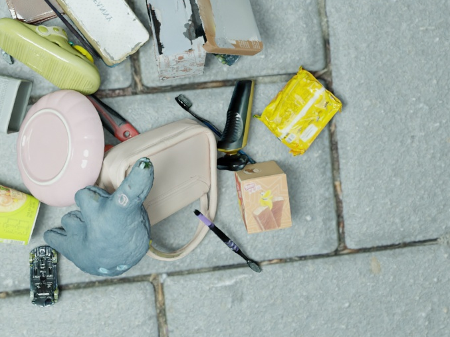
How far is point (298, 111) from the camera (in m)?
1.048
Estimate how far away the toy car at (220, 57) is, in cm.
105.1
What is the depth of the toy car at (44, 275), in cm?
105.0
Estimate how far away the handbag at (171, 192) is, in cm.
101.9
